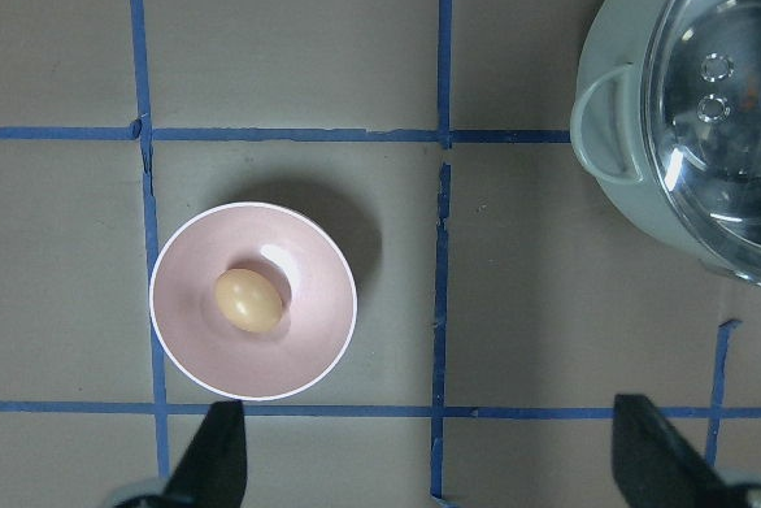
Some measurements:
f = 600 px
Is it an upward or downward move in the gripper's image to point at the pot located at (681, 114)?
up
move needed by the fingertips to reach the lid, gripper frame
Use inches. No need to be exact.
right by 9, then up by 3, then forward by 11
find the forward offset of the egg from the fingertips along the gripper's pointing direction
Use inches. No need to be exact. Leave out the unit.
12
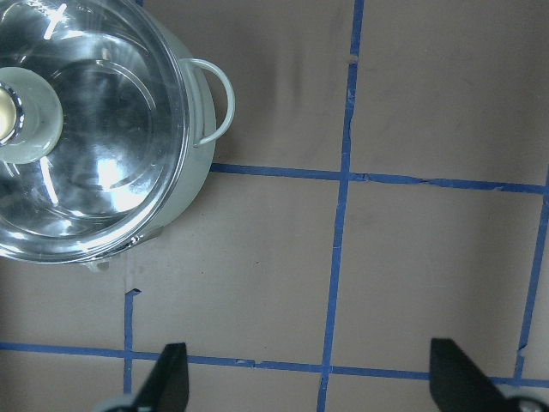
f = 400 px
Is it an upward or downward move in the gripper's image to point at the lid located at (92, 92)?
up
find the forward offset of the lid located at (92, 92) from the fingertips along the gripper's pointing direction
Use inches. No need to be exact. Leave out the unit.
8
